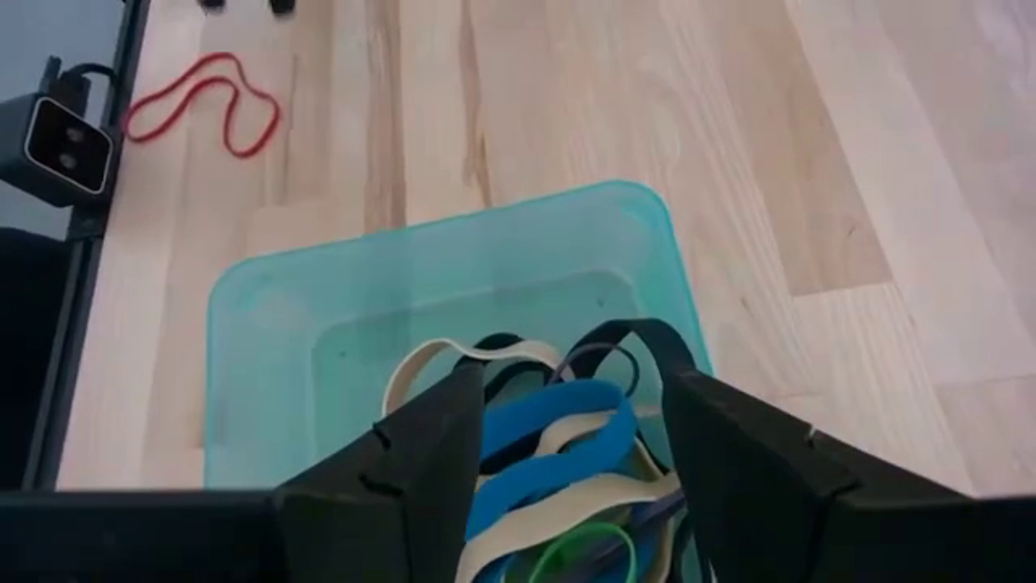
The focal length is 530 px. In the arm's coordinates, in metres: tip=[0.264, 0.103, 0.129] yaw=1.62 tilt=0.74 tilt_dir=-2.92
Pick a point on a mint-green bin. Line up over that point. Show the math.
Mint-green bin: at (538, 268)
Going straight down, the gripper lands at: (588, 433)
Offset right in the picture ≈ -0.023 m
Offset up in the picture ≈ 0.085 m
Picture right, in the arm's axes = (cos(yaw), sin(yaw)) = (cos(1.62), sin(1.62)) = (-0.049, 0.999)
Picture up, in the arm's axes = (-sin(yaw), cos(yaw)) = (-0.999, -0.049)
Move = offset right · picture right + offset up · picture up = -0.023 · (-0.049, 0.999) + 0.085 · (-0.999, -0.049) = (-0.084, -0.027) m
Target = tip + move = (0.264, 0.103) + (-0.084, -0.027) = (0.180, 0.076) m
Distance to move = √((-0.084)² + (-0.027)²) = 0.088 m
Lined up to begin with (within 0.02 m)? 0.088 ≥ 0.02, so no
